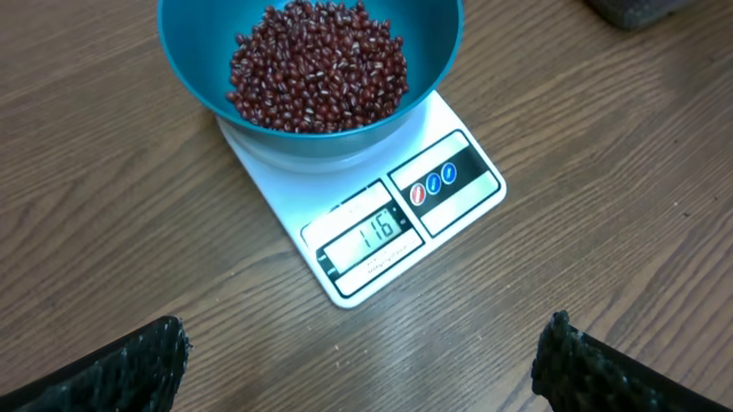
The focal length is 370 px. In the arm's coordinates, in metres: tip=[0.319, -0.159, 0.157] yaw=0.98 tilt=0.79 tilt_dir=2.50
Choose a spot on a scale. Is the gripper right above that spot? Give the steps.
Scale: at (370, 206)
Spot straight below the gripper: (353, 337)
Offset right in the image ≈ 0.010 m
Offset up in the image ≈ 0.085 m
Image right, in the arm's axes = (cos(yaw), sin(yaw)) = (cos(0.98), sin(0.98)) = (0.557, 0.830)
Image up, in the arm's axes = (-sin(yaw), cos(yaw)) = (-0.830, 0.557)
Move = offset right × image right + offset up × image up = 0.010 × (0.557, 0.830) + 0.085 × (-0.830, 0.557) = (-0.065, 0.056) m
Goal = tip + move = (0.319, -0.159) + (-0.065, 0.056) = (0.254, -0.103) m
Length of the move = √((-0.065)² + 0.056²) = 0.086 m
Lined up (within 0.02 m)? 0.086 ≥ 0.02, so no
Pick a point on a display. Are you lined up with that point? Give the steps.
Display: at (370, 235)
Spot straight below the gripper: (353, 337)
Offset right in the image ≈ 0.010 m
Offset up in the image ≈ 0.066 m
Image right, in the arm's axes = (cos(yaw), sin(yaw)) = (cos(0.98), sin(0.98)) = (0.557, 0.830)
Image up, in the arm's axes = (-sin(yaw), cos(yaw)) = (-0.830, 0.557)
Move = offset right × image right + offset up × image up = 0.010 × (0.557, 0.830) + 0.066 × (-0.830, 0.557) = (-0.049, 0.045) m
Goal = tip + move = (0.319, -0.159) + (-0.049, 0.045) = (0.270, -0.114) m
Length of the move = √((-0.049)² + 0.045²) = 0.067 m
Lined up (within 0.02 m)? 0.067 ≥ 0.02, so no
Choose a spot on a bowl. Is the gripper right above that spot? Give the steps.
Bowl: at (199, 23)
Spot straight below the gripper: (353, 337)
Offset right in the image ≈ -0.099 m
Offset up in the image ≈ 0.180 m
Image right, in the arm's axes = (cos(yaw), sin(yaw)) = (cos(0.98), sin(0.98)) = (0.557, 0.830)
Image up, in the arm's axes = (-sin(yaw), cos(yaw)) = (-0.830, 0.557)
Move = offset right × image right + offset up × image up = -0.099 × (0.557, 0.830) + 0.180 × (-0.830, 0.557) = (-0.205, 0.018) m
Goal = tip + move = (0.319, -0.159) + (-0.205, 0.018) = (0.114, -0.141) m
Length of the move = √((-0.205)² + 0.018²) = 0.206 m
Lined up (within 0.02 m)? 0.206 ≥ 0.02, so no
